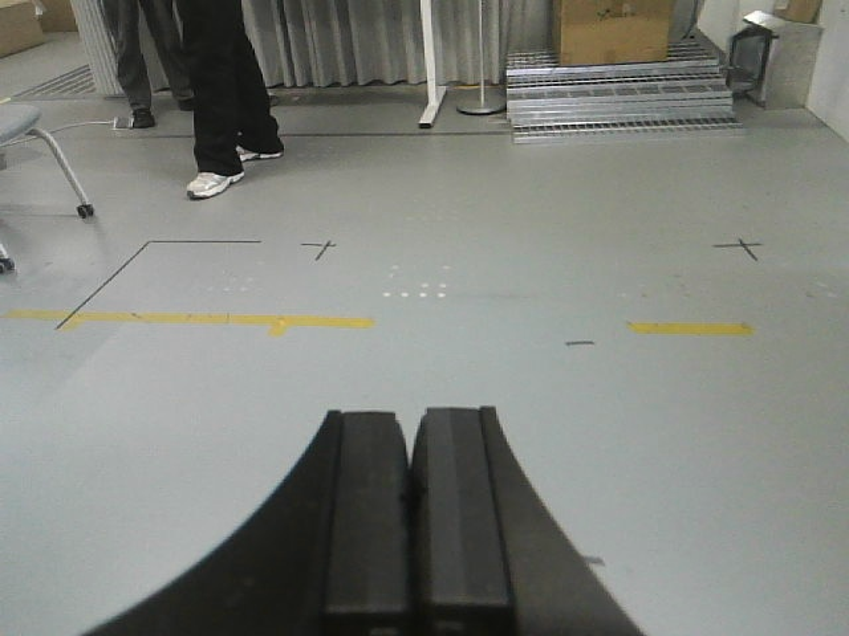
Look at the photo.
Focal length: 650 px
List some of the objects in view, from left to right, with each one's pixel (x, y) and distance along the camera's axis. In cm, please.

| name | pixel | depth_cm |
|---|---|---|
| gray curtain | [297, 43] | 370.1 |
| white metal stand | [435, 92] | 343.1 |
| round base pole stand | [487, 102] | 334.4 |
| brown cardboard box | [585, 32] | 297.5 |
| gray metal ramp | [686, 94] | 286.9 |

